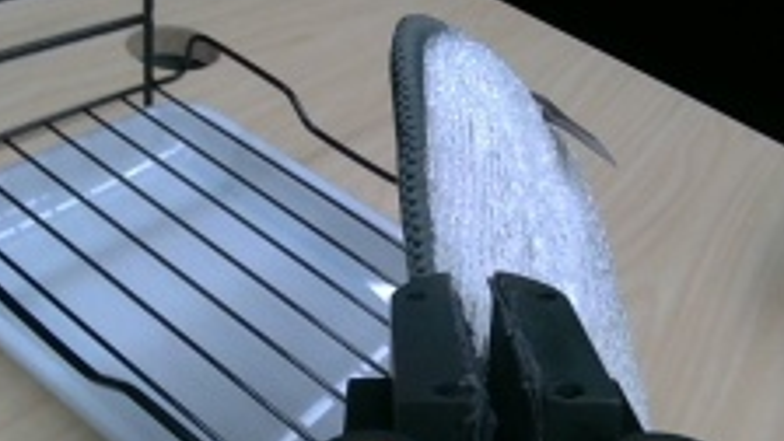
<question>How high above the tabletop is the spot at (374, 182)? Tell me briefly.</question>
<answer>Relative to the tabletop, the height of the spot at (374, 182) is 0 centimetres.</answer>
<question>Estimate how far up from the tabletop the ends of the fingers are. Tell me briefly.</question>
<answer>To bring its tips level with the tabletop, the hand must descend 14 centimetres.</answer>
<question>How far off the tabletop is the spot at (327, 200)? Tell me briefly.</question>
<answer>The spot at (327, 200) is 2 centimetres above the tabletop.</answer>
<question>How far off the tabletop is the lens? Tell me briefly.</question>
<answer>The lens's height over the tabletop is 22 centimetres.</answer>
